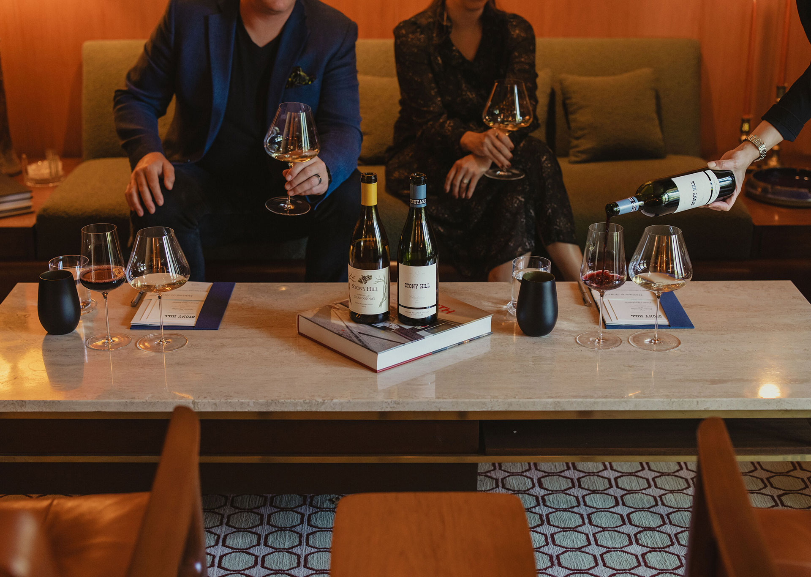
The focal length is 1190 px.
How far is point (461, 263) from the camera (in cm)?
335.3
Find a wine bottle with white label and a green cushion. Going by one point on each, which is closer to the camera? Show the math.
Wine bottle with white label: pixel (368, 260), depth ≈ 229.9 cm
Green cushion: pixel (626, 182), depth ≈ 357.7 cm
Depths: 229.9 < 357.7
Closer: wine bottle with white label
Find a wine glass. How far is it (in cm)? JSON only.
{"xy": [660, 277], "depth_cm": 229.7}
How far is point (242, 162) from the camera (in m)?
3.246
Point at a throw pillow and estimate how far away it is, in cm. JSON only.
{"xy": [612, 117], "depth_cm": 382.8}
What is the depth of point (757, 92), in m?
4.246
